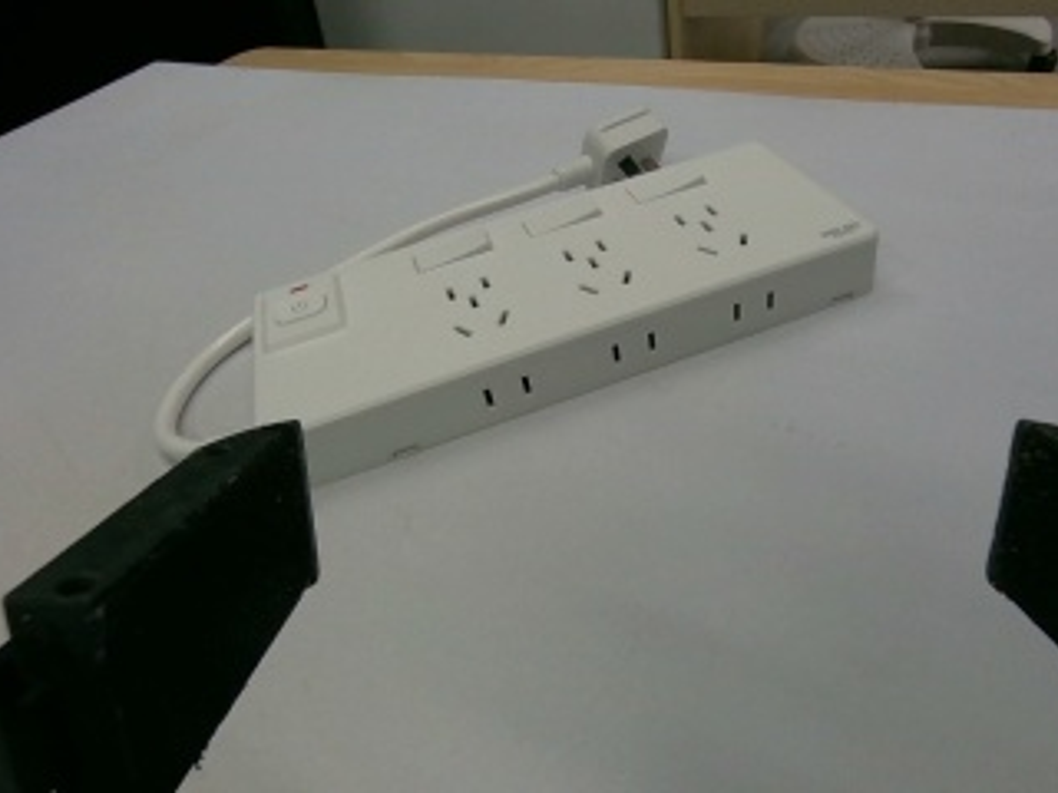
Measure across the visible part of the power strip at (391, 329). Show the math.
Real size: about 25.5 cm
Opposite edges: (155, 414), (812, 180)
Apparent size = sqrt((812 - 155)^2 + (414 - 180)^2) = 697 px
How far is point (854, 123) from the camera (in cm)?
35.3
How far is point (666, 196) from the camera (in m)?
0.278
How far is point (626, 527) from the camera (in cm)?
19.9
